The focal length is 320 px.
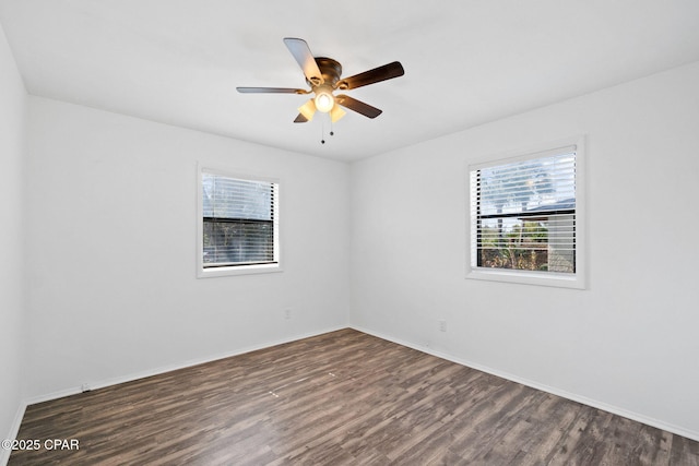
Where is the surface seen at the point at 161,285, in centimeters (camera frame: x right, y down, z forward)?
(-193, 54, 330)

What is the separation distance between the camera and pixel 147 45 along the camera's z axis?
1981 millimetres

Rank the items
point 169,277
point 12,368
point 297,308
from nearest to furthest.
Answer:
1. point 12,368
2. point 169,277
3. point 297,308

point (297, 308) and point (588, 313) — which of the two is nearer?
point (588, 313)

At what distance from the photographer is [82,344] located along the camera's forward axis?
113 inches

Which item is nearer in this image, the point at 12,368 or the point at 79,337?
the point at 12,368

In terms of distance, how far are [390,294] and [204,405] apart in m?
2.52

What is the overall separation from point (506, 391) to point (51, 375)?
393cm

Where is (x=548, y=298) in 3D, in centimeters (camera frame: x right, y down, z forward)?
(180, 59, 291)

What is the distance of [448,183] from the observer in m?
3.70

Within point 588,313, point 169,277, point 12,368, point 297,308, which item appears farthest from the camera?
point 297,308

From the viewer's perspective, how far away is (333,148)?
14.0 feet

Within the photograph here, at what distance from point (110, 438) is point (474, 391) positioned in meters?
2.83

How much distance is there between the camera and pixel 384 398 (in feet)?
8.98

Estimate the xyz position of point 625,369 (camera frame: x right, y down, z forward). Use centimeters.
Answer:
(213, 105, 249)

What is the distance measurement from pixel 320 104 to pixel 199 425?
8.08 feet

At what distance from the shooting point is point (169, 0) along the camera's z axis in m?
1.61

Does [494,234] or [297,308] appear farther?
[297,308]

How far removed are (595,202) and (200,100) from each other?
342 centimetres

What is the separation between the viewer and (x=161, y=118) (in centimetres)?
317

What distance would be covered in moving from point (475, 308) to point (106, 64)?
3792 millimetres

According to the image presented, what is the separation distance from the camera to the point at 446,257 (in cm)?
371

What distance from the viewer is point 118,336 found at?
305cm
